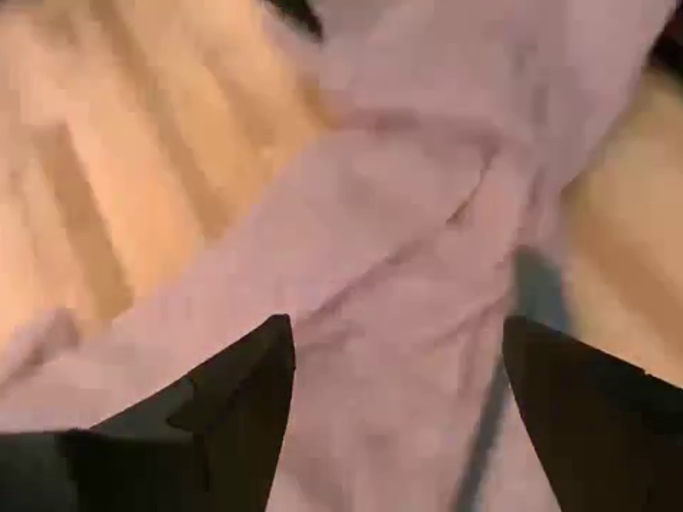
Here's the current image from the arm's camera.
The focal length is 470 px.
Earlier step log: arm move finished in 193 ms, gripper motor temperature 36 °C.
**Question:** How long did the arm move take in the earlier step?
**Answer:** 193 ms

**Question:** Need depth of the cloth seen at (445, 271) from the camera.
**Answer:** From where the picture was taken, the cloth seen at (445, 271) is about 10.4 inches away.

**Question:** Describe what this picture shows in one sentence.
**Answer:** A blurry close-up shows a wrinkled pink fabric over a light wood-like surface, with two dark gripper jaws at the bottom edge.

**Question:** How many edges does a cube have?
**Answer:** A cube has twelve edges.

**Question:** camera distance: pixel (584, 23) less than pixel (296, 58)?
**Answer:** yes

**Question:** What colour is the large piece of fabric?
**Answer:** The fabric is a pale, dusty pink.

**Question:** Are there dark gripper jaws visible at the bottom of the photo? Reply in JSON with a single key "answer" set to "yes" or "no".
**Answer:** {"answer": "yes"}

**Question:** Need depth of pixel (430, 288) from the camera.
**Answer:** The distance from the camera to pixel (430, 288) is 10.4 inches.

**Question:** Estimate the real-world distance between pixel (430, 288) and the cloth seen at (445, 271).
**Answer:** Straight-line distance, pixel (430, 288) to the cloth seen at (445, 271): 0.5 inches.

